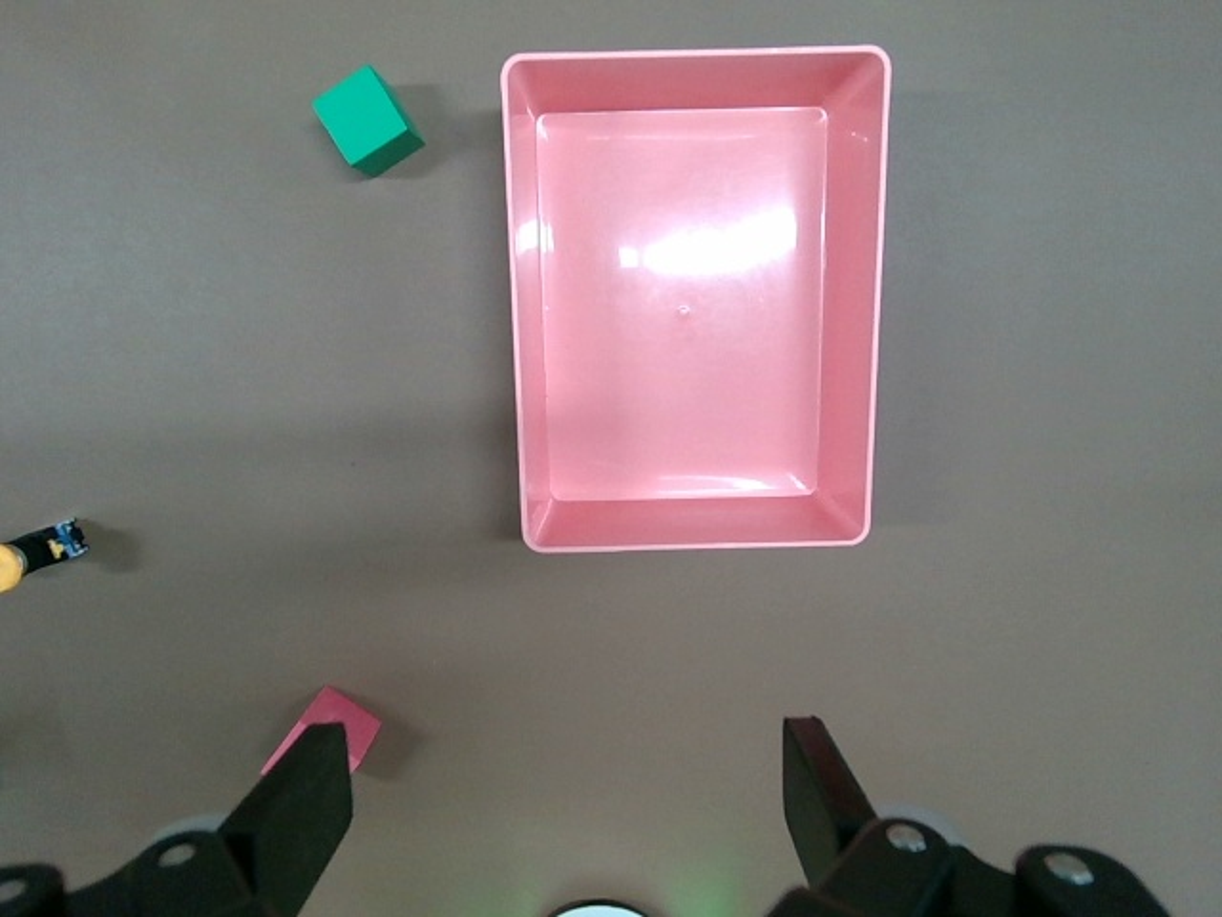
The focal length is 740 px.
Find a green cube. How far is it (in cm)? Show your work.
Location: (363, 115)
Edge pixels: (336, 143), (397, 103)
Size in the image = sqrt((397 - 336)^2 + (143 - 103)^2) = 73 px
Actual size ≈ 5.0 cm
Distance = focal length * actual size / size in the image = 740 * 5.0 / 73 = 50.7 cm
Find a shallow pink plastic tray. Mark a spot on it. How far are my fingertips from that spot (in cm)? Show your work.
Where the fingertips would meet: pixel (566, 730), depth ≈ 16.4 cm
Shallow pink plastic tray: pixel (697, 190), depth ≈ 55.7 cm
Forward = object depth - fingertip depth = 55.7 - 16.4 = 39.3 cm
Right of the fingertips ≈ 7.3 cm
Down from the fingertips ≈ -26.5 cm
Distance = sqrt(forward^2 + right^2 + down^2) = sqrt(39.3^2 + 7.3^2 + (-26.5)^2) = 48.0 cm
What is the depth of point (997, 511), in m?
0.607
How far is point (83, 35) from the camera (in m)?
0.536
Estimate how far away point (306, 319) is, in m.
0.578
